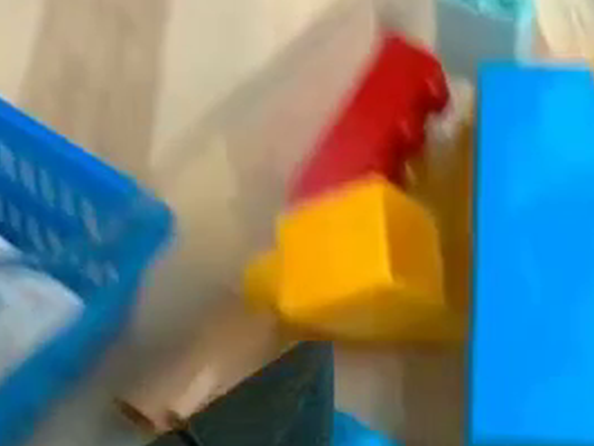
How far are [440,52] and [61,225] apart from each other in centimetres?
14.1

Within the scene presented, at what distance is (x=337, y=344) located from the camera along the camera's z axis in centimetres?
24.0

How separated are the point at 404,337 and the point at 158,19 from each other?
0.566 ft

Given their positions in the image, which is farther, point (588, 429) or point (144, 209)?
point (144, 209)

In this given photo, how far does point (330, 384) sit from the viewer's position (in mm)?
101

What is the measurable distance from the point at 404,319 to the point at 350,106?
7.0 cm

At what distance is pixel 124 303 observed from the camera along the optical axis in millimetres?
197

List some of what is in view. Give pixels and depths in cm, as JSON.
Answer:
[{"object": "red brick", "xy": [388, 106], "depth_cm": 23.2}]

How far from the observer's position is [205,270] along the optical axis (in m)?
0.25

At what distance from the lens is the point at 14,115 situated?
20.8 cm

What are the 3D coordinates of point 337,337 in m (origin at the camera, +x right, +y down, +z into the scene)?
(0.014, 0.038, 0.241)

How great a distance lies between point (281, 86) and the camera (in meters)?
0.30

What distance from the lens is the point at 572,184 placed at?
0.671 feet

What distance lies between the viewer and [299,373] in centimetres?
9.1

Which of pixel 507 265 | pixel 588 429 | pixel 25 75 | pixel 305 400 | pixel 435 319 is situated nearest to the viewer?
pixel 305 400

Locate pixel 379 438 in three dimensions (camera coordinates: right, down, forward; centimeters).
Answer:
(2.5, 6.3, 21.0)

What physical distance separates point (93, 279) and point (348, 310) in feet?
0.25

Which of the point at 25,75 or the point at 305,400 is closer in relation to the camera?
the point at 305,400
